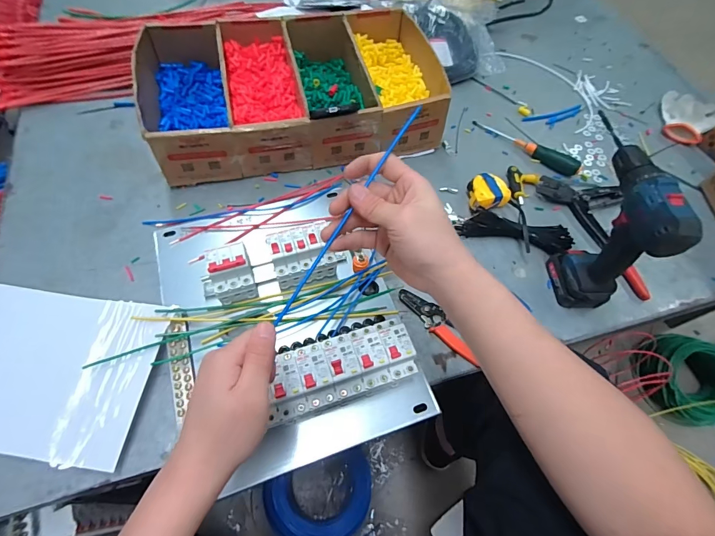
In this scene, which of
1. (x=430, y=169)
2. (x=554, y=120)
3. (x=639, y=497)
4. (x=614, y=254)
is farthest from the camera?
(x=554, y=120)

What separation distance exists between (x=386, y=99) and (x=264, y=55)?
0.274 meters

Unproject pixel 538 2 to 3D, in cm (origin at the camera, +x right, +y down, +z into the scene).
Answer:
(52.8, -77.4, 109.6)

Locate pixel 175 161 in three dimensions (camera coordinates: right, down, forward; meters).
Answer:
(-0.302, -0.177, 0.623)

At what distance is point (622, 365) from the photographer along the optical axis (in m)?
1.009

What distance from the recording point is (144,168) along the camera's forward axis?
2.284 feet

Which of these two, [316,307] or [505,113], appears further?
[505,113]

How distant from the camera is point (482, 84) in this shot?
0.900m

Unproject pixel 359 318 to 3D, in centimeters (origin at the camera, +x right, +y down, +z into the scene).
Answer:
(0.2, 7.4, 55.6)

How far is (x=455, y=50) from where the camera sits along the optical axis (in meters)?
0.876

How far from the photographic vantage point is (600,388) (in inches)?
11.75

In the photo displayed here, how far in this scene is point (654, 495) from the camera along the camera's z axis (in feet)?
0.903

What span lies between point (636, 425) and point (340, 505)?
27.64 inches

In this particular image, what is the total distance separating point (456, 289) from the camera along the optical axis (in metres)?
0.329

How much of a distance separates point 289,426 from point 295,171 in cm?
45.9

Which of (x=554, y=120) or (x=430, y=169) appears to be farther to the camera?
(x=554, y=120)

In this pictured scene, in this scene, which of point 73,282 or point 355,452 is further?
point 355,452

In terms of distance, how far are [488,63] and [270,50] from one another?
0.524 m

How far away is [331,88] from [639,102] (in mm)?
751

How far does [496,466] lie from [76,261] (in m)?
0.653

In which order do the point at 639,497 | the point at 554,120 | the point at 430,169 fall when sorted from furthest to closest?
the point at 554,120, the point at 430,169, the point at 639,497

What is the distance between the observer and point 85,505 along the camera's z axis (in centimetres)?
58.2

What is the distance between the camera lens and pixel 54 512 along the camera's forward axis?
551 millimetres
